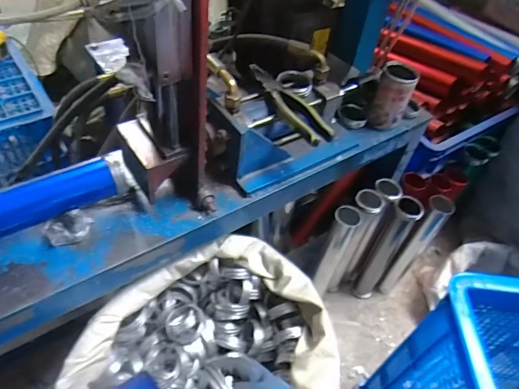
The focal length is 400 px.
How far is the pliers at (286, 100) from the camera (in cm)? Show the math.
Edges: (249, 67), (331, 141)
True span parallel to the image plane ≈ 17.0 cm
Apparent span = √((331 − 249)² + (141 − 67)²) = 110 px
Distance = focal length × true span ÷ apparent span = 400 × 17.0 ÷ 110 = 61.8 cm
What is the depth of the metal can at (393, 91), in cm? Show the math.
Edges: (404, 63), (376, 129)
True span parallel to the image plane ≈ 13.2 cm
Apparent span = √((404 − 376)² + (129 − 63)²) = 72 px
Distance = focal length × true span ÷ apparent span = 400 × 13.2 ÷ 72 = 73.3 cm
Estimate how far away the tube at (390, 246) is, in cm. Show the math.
Edges: (416, 198), (354, 294)
True span parallel to the image plane ≈ 27.2 cm
Apparent span = √((416 − 354)² + (294 − 198)²) = 114 px
Distance = focal length × true span ÷ apparent span = 400 × 27.2 ÷ 114 = 95.4 cm
